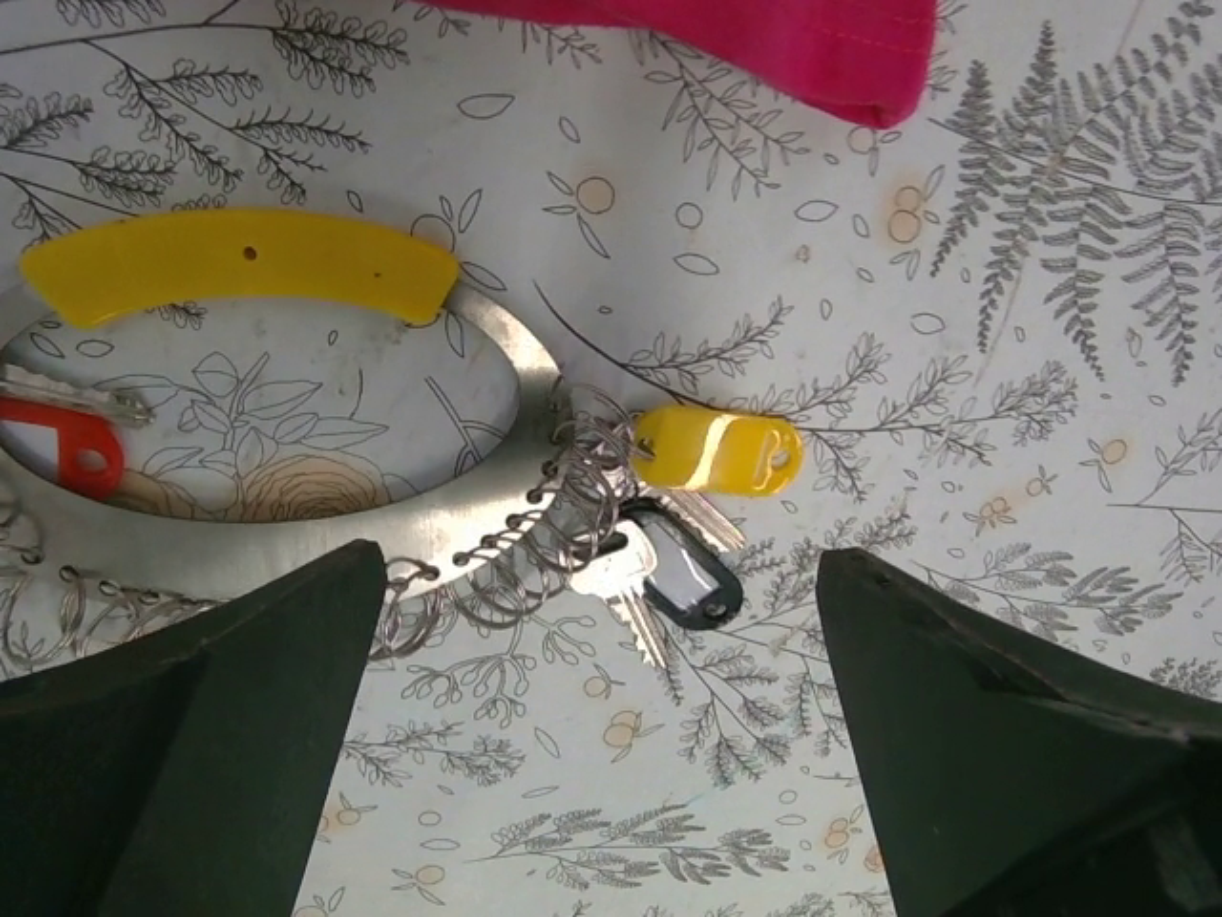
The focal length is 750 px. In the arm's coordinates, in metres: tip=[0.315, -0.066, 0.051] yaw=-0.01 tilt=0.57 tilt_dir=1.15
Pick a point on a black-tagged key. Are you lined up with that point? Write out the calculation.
Black-tagged key: pixel (694, 587)
Where the gripper would land: (559, 488)
Gap right in the picture: about 0.036 m
Gap up in the picture: about -0.033 m
Picture right, in the arm's axes = (cos(yaw), sin(yaw)) = (cos(-0.01), sin(-0.01)) = (1.000, -0.010)
Picture up, in the arm's axes = (-sin(yaw), cos(yaw)) = (0.010, 1.000)
Move = gap right * picture right + gap up * picture up = 0.036 * (1.000, -0.010) + (-0.033) * (0.010, 1.000) = (0.036, -0.033) m
Target = tip + move = (0.315, -0.066) + (0.036, -0.033) = (0.351, -0.099) m
Length of the move = sqrt(0.036^2 + (-0.033)^2) = 0.049 m
Lined up (within 0.02 m)? 0.049 >= 0.02, so no
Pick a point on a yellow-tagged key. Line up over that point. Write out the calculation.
Yellow-tagged key: pixel (711, 449)
Where the gripper would land: (559, 488)
Gap right in the picture: about 0.037 m
Gap up in the picture: about 0.009 m
Picture right, in the arm's axes = (cos(yaw), sin(yaw)) = (cos(-0.01), sin(-0.01)) = (1.000, -0.010)
Picture up, in the arm's axes = (-sin(yaw), cos(yaw)) = (0.010, 1.000)
Move = gap right * picture right + gap up * picture up = 0.037 * (1.000, -0.010) + 0.009 * (0.010, 1.000) = (0.037, 0.009) m
Target = tip + move = (0.315, -0.066) + (0.037, 0.009) = (0.352, -0.057) m
Length of the move = sqrt(0.037^2 + 0.009^2) = 0.038 m
Lined up before moving (within 0.02 m)? 0.038 >= 0.02, so no
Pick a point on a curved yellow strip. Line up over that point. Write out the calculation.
Curved yellow strip: pixel (96, 276)
Where the gripper would land: (559, 488)
Gap right in the picture: about -0.092 m
Gap up in the picture: about 0.054 m
Picture right, in the arm's axes = (cos(yaw), sin(yaw)) = (cos(-0.01), sin(-0.01)) = (1.000, -0.010)
Picture up, in the arm's axes = (-sin(yaw), cos(yaw)) = (0.010, 1.000)
Move = gap right * picture right + gap up * picture up = -0.092 * (1.000, -0.010) + 0.054 * (0.010, 1.000) = (-0.091, 0.055) m
Target = tip + move = (0.315, -0.066) + (-0.091, 0.055) = (0.224, -0.011) m
Length of the move = sqrt((-0.091)^2 + 0.055^2) = 0.106 m
Lined up before moving (within 0.02 m)? 0.106 >= 0.02, so no
